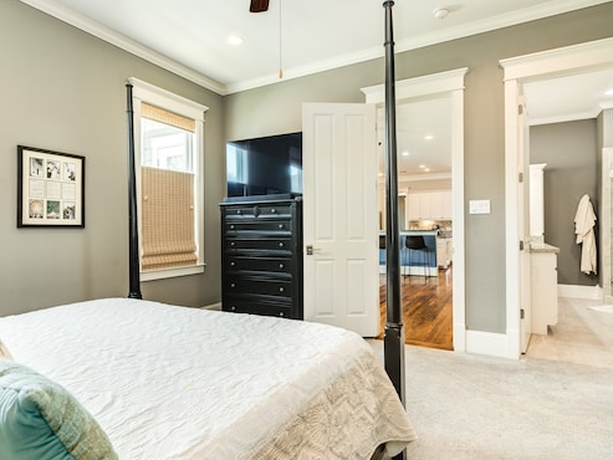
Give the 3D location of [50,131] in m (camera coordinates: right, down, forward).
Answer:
(-1.94, -0.75, 2.64)

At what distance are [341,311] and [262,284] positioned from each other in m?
0.80

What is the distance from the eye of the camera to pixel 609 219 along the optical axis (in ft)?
15.2

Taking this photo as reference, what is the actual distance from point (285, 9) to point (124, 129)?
1.75m

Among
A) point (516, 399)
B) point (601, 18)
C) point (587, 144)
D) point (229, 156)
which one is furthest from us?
point (587, 144)

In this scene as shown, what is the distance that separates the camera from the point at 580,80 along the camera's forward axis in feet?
12.8

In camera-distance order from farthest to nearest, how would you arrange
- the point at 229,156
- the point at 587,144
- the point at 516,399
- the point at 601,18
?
the point at 587,144
the point at 229,156
the point at 601,18
the point at 516,399

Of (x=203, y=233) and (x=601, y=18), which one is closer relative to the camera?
(x=601, y=18)

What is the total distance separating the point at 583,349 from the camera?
2989 mm

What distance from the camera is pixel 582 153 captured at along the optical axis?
5.16 metres

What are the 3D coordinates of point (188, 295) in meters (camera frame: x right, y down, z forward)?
(-1.28, 0.71, 3.78)

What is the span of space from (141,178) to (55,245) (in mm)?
962

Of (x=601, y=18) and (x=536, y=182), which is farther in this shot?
(x=536, y=182)

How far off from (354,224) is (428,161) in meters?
6.31

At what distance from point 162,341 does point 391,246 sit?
3.38 ft

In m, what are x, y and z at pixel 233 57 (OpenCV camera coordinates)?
(-0.75, -1.75, 3.56)

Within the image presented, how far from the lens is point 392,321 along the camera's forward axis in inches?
61.7

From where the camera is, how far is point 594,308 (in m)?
4.41

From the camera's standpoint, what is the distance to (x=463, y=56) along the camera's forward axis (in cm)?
303

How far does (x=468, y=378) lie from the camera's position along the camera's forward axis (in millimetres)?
2455

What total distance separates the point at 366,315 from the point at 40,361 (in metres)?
2.61

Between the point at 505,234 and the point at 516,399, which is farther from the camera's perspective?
the point at 505,234

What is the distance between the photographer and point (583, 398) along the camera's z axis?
2.14 meters
